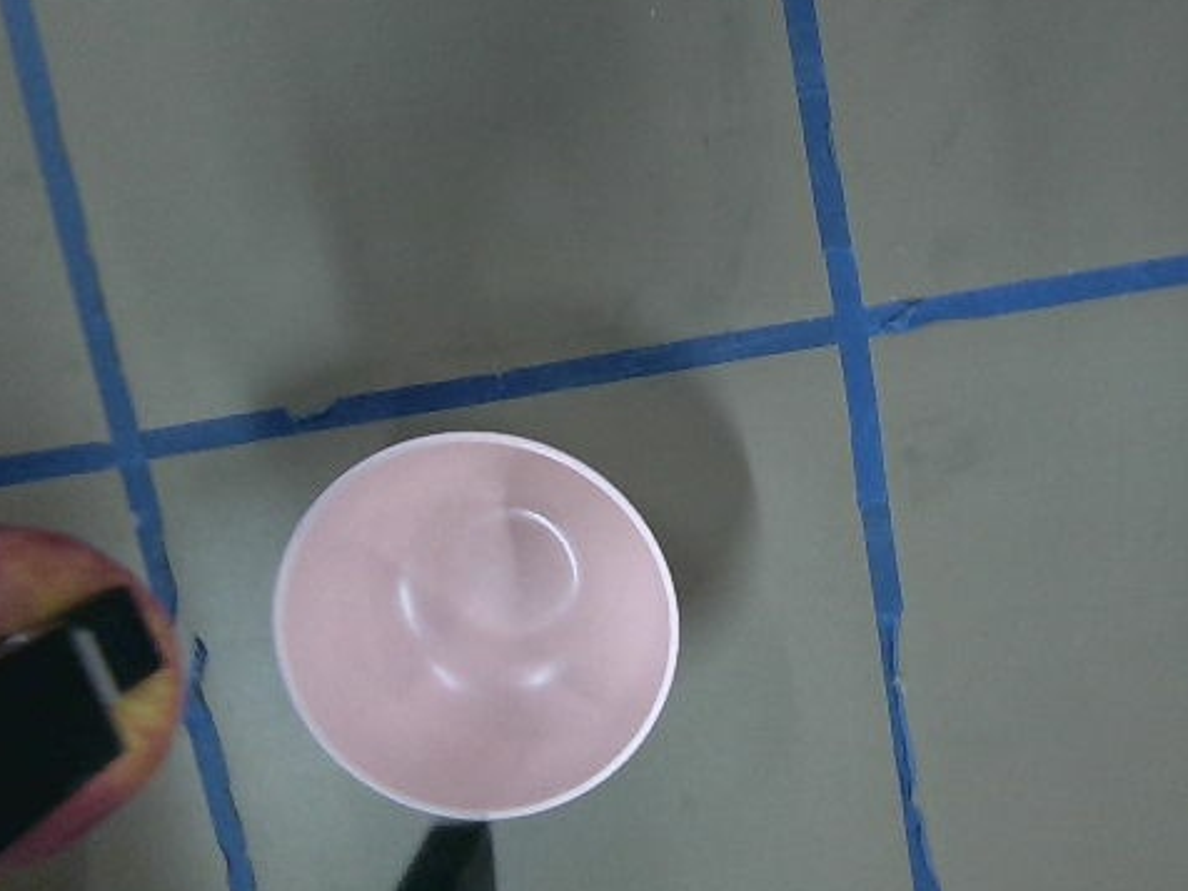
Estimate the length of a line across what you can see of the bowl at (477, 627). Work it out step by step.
True span ≈ 12.2 cm
Edges: (275, 625), (677, 625)
Span in the image = 677 − 275 = 402 px
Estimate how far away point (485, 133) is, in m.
0.37
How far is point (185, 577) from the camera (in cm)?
39.7
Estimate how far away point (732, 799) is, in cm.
41.8
